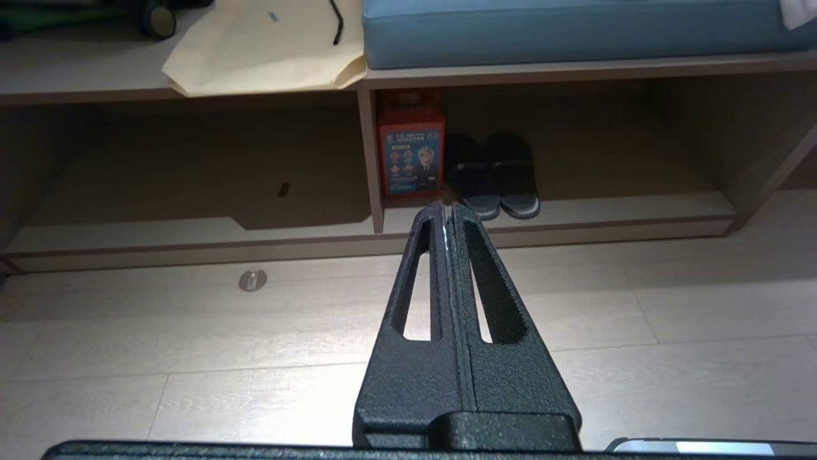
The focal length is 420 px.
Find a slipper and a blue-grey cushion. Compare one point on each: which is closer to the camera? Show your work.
Slipper: at (509, 149), depth ≈ 99.8 cm
Blue-grey cushion: at (424, 32), depth ≈ 60.6 cm
Depths: 60.6 < 99.8
Closer to the camera: blue-grey cushion
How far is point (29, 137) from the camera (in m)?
0.933
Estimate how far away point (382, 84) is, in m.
0.637
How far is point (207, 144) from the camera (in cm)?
108.0
